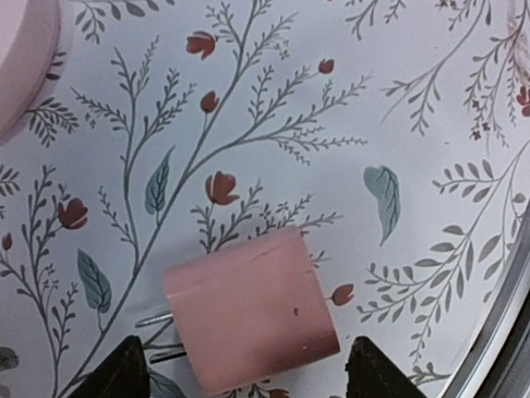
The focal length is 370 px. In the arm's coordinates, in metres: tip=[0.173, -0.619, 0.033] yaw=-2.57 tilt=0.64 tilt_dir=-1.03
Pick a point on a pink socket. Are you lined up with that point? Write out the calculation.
Pink socket: pixel (251, 313)
Where the gripper would land if it went straight down: (247, 356)
Error right in the picture ~ 0.001 m
Error up in the picture ~ 0.013 m
Picture right, in the arm's axes = (cos(yaw), sin(yaw)) = (cos(-2.57), sin(-2.57)) = (-0.841, -0.541)
Picture up, in the arm's axes = (-sin(yaw), cos(yaw)) = (0.541, -0.841)
Move = error right * picture right + error up * picture up = 0.001 * (-0.841, -0.541) + 0.013 * (0.541, -0.841) = (0.006, -0.011) m
Goal = tip + move = (0.173, -0.619) + (0.006, -0.011) = (0.179, -0.630) m
Distance to move = sqrt(0.006**2 + (-0.011)**2) = 0.013 m
Lined up (within 0.02 m)? 0.013 < 0.02, so yes
